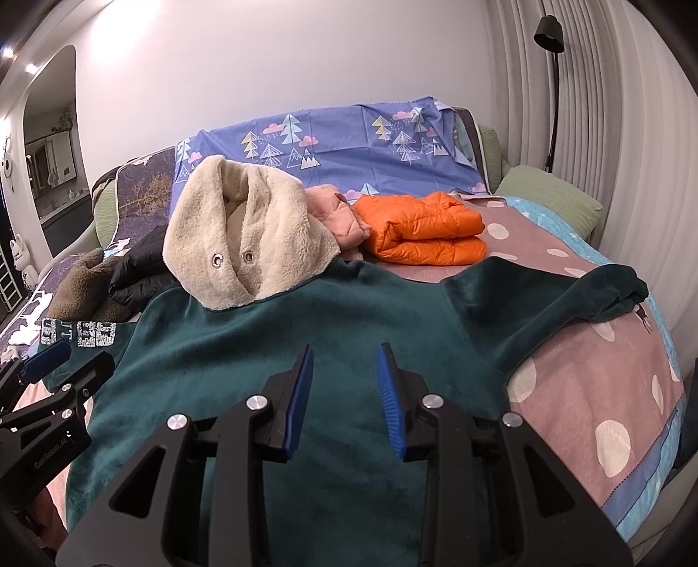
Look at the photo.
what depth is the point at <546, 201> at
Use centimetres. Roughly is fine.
Approx. 76 cm

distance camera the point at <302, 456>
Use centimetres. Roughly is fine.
Approx. 20 cm

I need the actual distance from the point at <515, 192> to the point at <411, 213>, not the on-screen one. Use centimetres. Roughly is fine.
Approx. 82 cm

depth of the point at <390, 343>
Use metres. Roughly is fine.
Approx. 0.30 m

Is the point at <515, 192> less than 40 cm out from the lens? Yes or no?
No

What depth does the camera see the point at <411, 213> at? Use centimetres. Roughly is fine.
Approx. 43 cm

